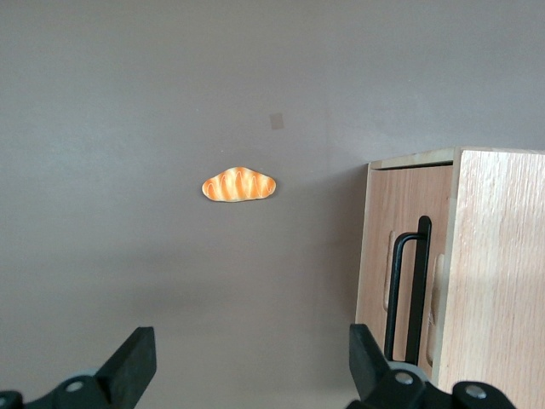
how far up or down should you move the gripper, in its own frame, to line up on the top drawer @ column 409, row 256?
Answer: down: 2.1 in
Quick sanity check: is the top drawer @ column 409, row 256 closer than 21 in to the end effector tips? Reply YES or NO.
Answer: YES
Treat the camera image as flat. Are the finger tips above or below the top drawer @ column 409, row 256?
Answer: below
